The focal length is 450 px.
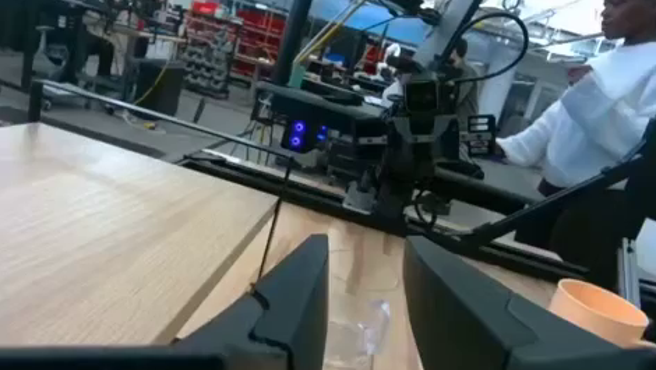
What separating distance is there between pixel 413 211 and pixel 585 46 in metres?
4.52

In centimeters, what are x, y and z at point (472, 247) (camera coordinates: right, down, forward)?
(23.9, 10.4, 75.3)

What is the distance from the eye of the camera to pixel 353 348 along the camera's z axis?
0.41 meters

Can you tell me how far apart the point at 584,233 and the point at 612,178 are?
11.0cm

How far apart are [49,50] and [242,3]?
1839 mm

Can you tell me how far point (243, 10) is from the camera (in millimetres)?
4556

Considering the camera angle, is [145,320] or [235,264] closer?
[145,320]

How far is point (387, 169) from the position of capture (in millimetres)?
746

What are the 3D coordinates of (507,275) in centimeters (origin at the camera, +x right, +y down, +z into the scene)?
(27.9, 14.1, 70.7)

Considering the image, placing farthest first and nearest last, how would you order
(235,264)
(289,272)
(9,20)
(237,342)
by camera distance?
(9,20) → (235,264) → (289,272) → (237,342)

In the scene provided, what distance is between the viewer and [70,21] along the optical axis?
355.3 cm

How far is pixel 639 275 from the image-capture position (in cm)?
79.2

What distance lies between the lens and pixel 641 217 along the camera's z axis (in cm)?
70.9

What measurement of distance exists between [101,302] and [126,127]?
333.2 cm

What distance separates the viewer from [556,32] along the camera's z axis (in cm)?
448.3

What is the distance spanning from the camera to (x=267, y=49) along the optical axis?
15.152 feet

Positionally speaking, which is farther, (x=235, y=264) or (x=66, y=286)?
(x=235, y=264)

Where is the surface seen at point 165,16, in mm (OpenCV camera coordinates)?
(-1613, -1675, 4416)

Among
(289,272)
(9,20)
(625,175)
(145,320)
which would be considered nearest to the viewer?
(289,272)

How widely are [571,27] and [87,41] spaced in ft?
14.79

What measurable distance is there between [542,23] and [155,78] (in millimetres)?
3753

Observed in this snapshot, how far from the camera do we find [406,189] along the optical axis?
2.466ft
